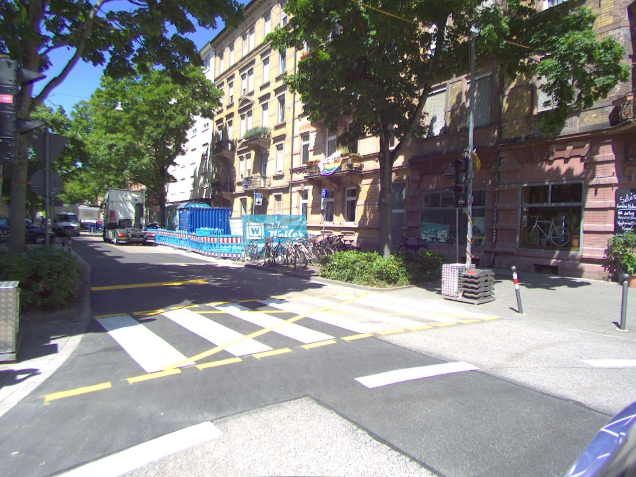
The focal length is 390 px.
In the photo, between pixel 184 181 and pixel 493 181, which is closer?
pixel 493 181

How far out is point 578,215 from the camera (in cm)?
1276

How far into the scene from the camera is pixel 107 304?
7.19 metres

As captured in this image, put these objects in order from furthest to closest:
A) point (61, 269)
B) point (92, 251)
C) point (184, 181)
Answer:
point (184, 181)
point (92, 251)
point (61, 269)

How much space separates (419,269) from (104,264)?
10.7 m

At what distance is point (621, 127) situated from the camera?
38.9ft

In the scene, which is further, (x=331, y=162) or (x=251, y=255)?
(x=331, y=162)

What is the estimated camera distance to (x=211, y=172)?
36011 millimetres

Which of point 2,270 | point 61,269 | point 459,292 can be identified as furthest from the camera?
point 61,269

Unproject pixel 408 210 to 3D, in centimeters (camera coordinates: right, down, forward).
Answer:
(404, -123, 1809)

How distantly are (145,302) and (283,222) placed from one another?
11.2 m

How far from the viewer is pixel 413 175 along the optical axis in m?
18.0

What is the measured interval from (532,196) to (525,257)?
4210 mm

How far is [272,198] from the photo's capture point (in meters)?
27.4

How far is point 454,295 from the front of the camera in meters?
9.07

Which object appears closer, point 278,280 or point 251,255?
point 278,280

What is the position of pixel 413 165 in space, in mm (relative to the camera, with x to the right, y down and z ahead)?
(4252, -3161, 17862)

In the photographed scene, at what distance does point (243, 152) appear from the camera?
31.1m

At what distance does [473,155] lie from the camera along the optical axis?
15.6m

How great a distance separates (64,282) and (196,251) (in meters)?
8.94

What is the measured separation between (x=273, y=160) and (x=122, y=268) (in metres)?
16.4

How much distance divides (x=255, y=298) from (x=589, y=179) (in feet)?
35.5

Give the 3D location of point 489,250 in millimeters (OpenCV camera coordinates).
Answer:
(6667, 443, 15805)
